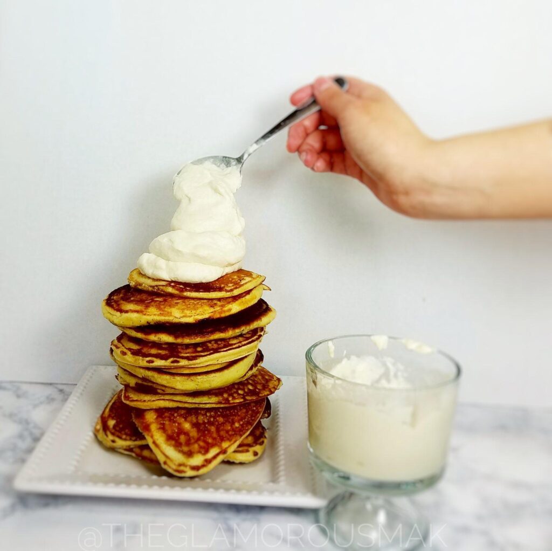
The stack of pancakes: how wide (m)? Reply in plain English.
Probably around 0.145 meters.
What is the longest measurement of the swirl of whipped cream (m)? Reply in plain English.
Somewhere around 0.094 meters.
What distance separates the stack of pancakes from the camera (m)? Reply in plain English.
Around 0.677 meters.
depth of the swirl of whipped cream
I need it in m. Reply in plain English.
The swirl of whipped cream sits about 0.704 meters away.
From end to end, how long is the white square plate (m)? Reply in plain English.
I'd say 0.210 meters.
